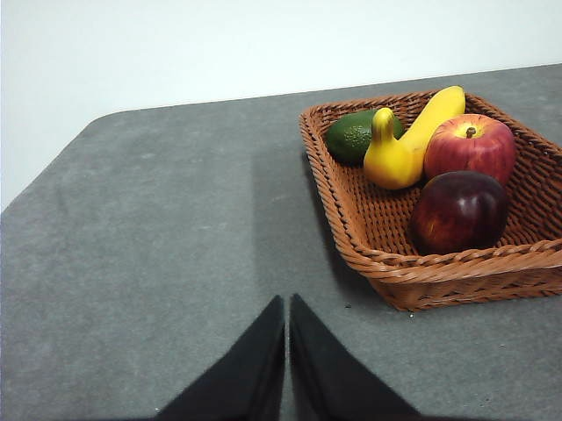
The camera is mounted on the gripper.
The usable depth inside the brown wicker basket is 2.1 inches.
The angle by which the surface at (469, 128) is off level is 12°.
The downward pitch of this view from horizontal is 33°.
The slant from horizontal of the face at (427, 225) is 81°.
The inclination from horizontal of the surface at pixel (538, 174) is 65°.
